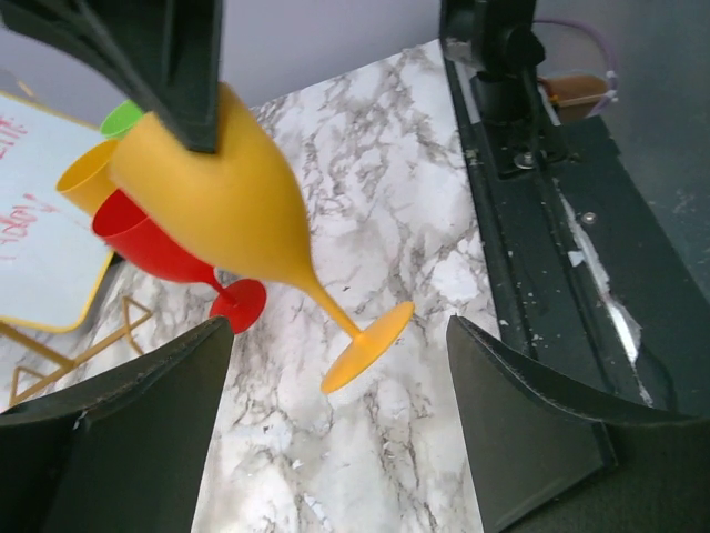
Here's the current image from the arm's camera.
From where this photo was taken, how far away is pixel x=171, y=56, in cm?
20.5 cm.

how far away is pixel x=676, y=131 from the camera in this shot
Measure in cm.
40.9 cm.

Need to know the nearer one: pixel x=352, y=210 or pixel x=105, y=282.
Pixel x=352, y=210.

